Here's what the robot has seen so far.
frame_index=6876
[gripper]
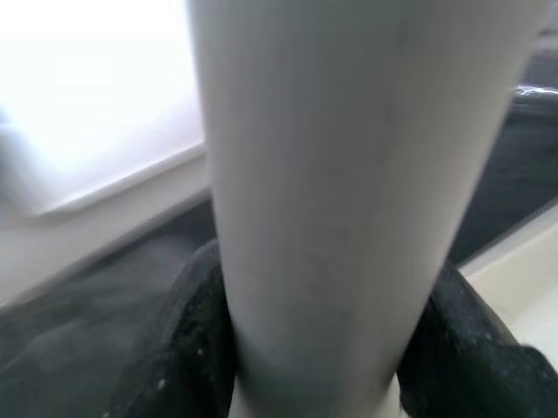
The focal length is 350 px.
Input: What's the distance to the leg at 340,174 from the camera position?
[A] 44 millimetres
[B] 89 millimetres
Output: A
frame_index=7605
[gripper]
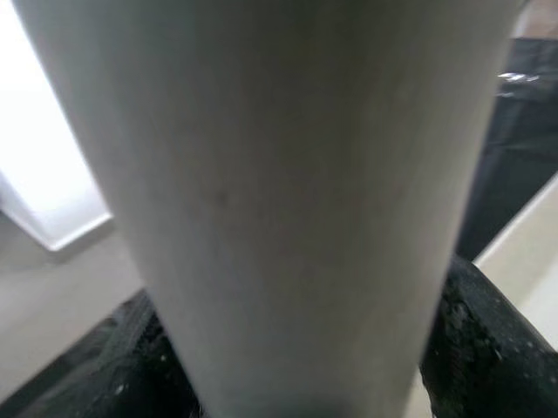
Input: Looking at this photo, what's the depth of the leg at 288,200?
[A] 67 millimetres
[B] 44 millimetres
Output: B
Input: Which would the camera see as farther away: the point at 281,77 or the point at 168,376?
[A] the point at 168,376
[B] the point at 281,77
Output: A
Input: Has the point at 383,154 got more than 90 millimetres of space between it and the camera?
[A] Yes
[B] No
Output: B
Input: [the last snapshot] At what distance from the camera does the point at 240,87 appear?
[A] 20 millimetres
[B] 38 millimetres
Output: B
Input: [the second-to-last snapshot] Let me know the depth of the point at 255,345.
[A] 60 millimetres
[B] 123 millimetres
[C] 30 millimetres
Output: A
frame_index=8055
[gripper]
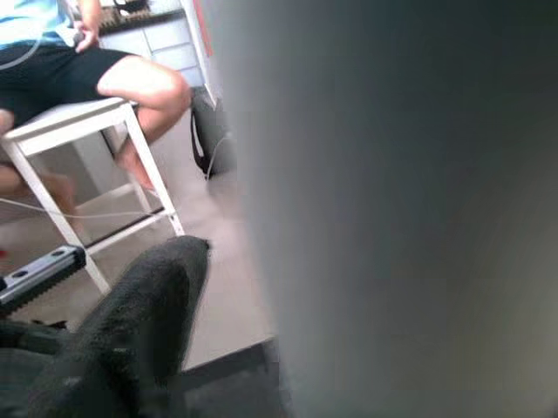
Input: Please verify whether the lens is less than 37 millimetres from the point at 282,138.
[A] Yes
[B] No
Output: B
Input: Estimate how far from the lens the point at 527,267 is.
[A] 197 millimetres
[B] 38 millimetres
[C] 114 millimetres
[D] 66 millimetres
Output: D
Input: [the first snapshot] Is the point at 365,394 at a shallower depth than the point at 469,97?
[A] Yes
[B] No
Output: B
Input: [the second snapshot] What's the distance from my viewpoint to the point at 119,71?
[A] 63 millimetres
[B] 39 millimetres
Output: B
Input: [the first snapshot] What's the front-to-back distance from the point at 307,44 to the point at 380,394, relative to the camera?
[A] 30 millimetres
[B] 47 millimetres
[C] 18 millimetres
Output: A
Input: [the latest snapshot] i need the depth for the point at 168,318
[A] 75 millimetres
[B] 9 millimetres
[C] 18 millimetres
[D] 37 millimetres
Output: A
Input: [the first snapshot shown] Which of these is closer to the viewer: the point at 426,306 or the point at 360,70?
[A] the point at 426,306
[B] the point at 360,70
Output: B
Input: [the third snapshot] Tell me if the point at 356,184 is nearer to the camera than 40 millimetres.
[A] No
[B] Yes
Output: A
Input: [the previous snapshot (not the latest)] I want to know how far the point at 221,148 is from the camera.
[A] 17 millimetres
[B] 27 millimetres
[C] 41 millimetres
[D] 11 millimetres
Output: C
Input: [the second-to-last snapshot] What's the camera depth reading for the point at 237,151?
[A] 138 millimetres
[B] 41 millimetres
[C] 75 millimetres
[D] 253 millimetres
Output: B
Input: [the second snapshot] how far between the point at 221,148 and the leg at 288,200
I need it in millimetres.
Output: 10 millimetres
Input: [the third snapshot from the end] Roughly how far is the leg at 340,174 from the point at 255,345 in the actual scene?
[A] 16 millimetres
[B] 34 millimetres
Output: B
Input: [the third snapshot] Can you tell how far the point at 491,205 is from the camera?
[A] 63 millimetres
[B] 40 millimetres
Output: A
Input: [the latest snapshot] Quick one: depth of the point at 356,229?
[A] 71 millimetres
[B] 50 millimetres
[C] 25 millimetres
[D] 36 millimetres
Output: A
